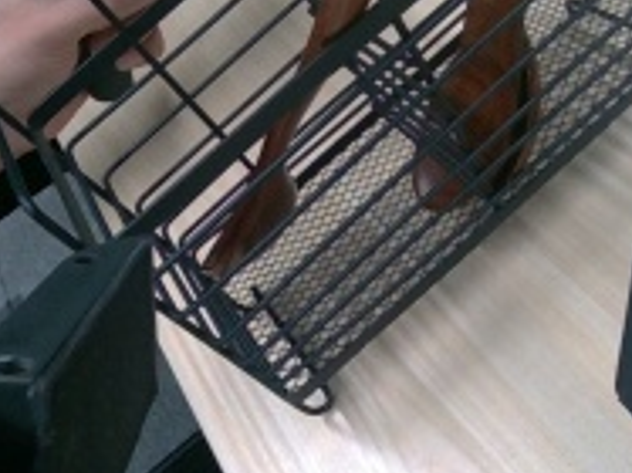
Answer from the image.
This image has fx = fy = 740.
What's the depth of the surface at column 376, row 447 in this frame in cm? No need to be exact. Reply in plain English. Roughly 26cm.
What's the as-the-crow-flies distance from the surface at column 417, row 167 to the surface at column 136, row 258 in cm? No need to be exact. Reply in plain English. That's roughly 19cm.
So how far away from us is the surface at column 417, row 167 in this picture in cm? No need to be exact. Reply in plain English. Around 27cm.
